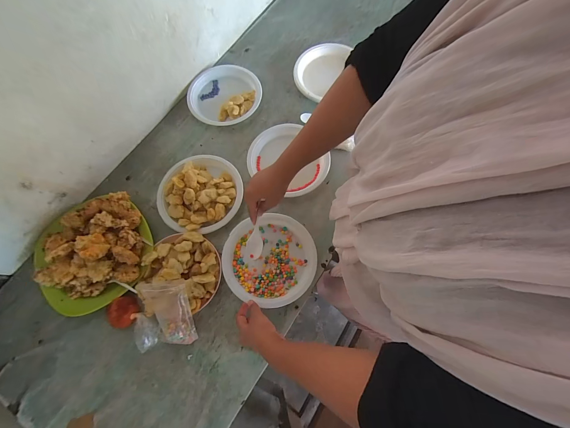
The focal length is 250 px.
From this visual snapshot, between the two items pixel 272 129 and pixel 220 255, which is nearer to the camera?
pixel 220 255

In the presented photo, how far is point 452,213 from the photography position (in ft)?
0.574

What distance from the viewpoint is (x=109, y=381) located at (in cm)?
51.0

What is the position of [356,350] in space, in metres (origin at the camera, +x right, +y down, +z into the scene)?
(0.095, 0.181, 0.337)

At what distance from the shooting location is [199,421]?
1.597 ft

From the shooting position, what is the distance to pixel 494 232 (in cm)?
15.5

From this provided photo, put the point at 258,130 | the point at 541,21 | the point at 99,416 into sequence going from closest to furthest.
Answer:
the point at 541,21, the point at 99,416, the point at 258,130

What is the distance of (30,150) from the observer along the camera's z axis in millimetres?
487

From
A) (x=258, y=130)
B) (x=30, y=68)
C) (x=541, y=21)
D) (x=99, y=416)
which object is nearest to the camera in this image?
(x=541, y=21)

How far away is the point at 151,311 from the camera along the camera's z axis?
1.726 feet

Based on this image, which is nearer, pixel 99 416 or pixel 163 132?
pixel 99 416

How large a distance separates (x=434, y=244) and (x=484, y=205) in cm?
4.0

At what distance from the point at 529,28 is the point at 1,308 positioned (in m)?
0.931

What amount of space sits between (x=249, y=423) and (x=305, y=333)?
1.395 ft

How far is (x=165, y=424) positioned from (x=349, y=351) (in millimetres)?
409

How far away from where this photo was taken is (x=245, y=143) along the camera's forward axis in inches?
26.92

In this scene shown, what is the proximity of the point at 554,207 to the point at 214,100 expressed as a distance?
0.773m

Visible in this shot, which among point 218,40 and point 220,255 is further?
point 218,40

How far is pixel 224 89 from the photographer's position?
0.748m

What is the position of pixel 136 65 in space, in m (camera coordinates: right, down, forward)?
(-0.326, -0.324, 0.554)

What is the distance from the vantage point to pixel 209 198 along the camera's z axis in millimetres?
598

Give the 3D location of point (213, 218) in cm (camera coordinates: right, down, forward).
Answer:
(-16.8, 1.0, 59.0)

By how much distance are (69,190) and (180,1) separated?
498 millimetres
